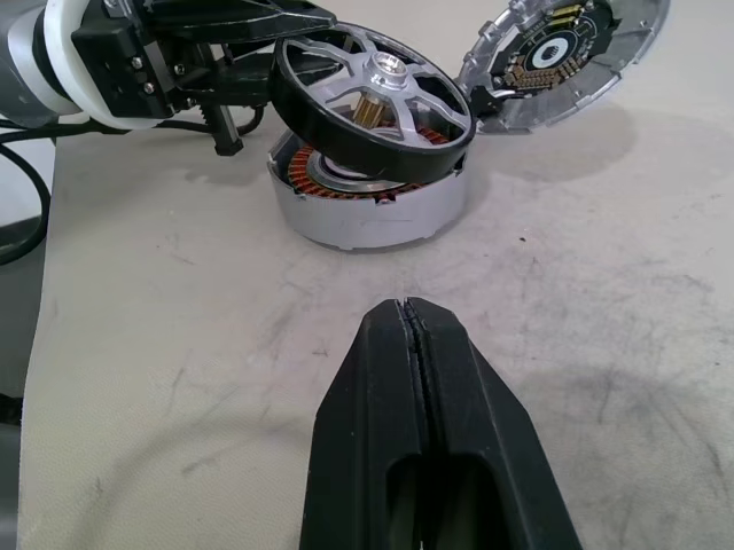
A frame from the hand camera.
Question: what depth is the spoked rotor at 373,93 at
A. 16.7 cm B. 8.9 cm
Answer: A

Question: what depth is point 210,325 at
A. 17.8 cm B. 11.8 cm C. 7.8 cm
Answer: A

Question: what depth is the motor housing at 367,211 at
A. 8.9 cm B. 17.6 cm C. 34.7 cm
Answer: B

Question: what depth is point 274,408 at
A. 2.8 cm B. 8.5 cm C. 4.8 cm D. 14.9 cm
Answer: D

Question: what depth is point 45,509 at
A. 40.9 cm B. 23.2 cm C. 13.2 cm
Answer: C

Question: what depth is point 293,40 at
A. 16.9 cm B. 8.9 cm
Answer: A

